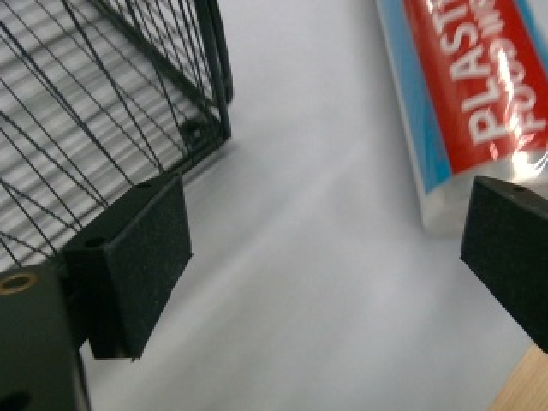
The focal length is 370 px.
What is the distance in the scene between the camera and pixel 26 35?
0.199m

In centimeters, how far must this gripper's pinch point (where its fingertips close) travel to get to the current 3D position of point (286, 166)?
7.0

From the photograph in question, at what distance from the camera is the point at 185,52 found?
0.639ft

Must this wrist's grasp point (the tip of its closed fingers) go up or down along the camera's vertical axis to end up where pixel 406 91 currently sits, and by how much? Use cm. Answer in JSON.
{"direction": "up", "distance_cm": 4.3}

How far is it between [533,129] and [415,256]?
0.223ft

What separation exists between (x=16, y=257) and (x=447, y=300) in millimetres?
179

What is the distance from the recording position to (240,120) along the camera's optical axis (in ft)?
0.607

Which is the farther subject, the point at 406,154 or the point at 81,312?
the point at 406,154

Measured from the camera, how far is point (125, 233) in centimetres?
7.4

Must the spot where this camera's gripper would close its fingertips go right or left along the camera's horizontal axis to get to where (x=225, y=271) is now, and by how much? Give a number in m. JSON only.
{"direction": "left", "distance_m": 0.033}

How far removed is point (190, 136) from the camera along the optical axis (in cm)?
17.7

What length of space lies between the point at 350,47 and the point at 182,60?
0.089 meters

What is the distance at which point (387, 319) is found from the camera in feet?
0.484

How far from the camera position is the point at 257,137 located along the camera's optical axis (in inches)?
7.14

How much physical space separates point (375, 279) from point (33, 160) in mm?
160

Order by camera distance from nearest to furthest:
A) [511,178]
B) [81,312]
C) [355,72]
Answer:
[81,312] < [511,178] < [355,72]

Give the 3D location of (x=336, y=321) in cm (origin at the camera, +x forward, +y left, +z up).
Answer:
(14.8, -2.5, -4.6)

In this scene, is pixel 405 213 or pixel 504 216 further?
pixel 405 213

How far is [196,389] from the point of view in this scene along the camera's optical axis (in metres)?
0.139

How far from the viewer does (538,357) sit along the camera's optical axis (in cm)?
13.6

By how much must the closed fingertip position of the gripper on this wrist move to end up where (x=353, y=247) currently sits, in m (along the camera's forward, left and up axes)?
(0.053, -0.022, -0.023)

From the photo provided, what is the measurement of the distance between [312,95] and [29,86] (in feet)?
0.449

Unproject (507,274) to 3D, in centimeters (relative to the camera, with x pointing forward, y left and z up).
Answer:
(8.2, -5.4, -1.6)

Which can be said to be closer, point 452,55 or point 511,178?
point 511,178

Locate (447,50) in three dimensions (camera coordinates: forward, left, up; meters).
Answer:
(0.135, -0.065, 0.058)

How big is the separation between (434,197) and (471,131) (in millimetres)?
27

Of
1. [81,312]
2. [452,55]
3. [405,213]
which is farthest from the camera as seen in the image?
[405,213]
